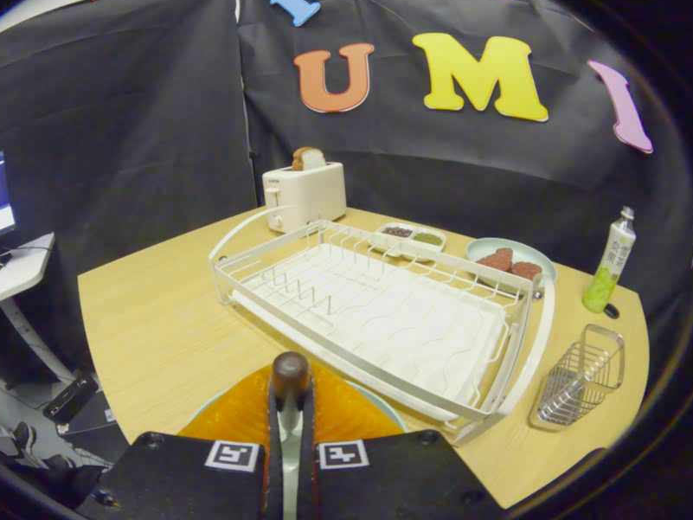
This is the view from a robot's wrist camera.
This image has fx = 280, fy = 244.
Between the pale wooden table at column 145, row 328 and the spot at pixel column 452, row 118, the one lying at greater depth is the spot at pixel column 452, row 118.
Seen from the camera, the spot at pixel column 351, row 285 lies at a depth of 447 mm.
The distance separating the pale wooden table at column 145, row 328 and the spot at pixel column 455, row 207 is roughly 826 mm.
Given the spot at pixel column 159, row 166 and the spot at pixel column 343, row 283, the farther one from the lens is the spot at pixel column 159, row 166.
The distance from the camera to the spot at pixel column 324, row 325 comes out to 360 mm.
